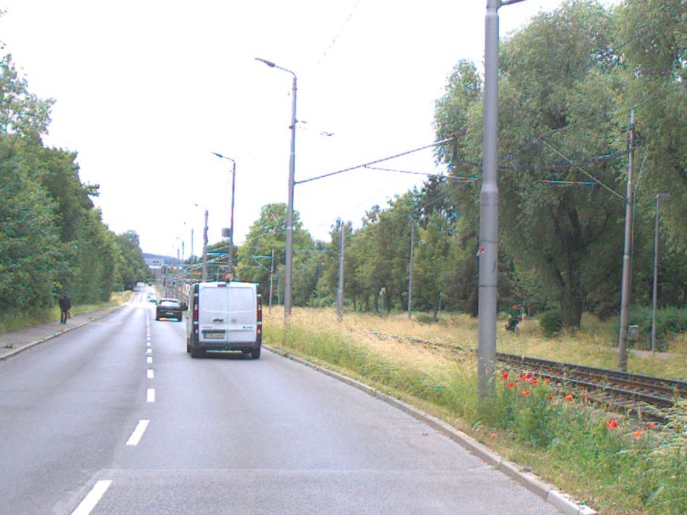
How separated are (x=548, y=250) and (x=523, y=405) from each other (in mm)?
57664

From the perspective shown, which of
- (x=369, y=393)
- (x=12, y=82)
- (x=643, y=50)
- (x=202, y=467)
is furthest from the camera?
(x=12, y=82)

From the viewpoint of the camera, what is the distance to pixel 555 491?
10.3 meters

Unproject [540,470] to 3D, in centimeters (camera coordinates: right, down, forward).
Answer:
(174, 179, 1157)

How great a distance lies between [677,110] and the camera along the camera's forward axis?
5058 cm

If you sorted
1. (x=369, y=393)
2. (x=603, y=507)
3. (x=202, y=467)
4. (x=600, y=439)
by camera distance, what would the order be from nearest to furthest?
(x=603, y=507)
(x=202, y=467)
(x=600, y=439)
(x=369, y=393)

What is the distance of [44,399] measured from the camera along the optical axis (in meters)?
20.6

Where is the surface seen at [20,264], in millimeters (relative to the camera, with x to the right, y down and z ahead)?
(-12828, 268, 52742)

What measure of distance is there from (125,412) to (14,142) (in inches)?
1492

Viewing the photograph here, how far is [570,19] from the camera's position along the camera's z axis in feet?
228

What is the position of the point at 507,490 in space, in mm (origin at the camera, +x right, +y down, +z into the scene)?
(1357, 1833, 10869)

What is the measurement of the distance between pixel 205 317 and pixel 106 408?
15.2 m

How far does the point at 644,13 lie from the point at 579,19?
56.6ft

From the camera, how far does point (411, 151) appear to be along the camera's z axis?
143 feet

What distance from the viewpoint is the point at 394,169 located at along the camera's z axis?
43.3 meters

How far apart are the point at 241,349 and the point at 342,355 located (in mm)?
4350

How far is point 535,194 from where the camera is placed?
67914 millimetres

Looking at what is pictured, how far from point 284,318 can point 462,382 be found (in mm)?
22882

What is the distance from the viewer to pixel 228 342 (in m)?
33.9

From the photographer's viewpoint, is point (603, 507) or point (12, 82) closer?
point (603, 507)

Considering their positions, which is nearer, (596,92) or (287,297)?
(287,297)

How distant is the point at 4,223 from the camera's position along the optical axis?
49.5 m

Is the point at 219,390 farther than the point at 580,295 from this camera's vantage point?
No
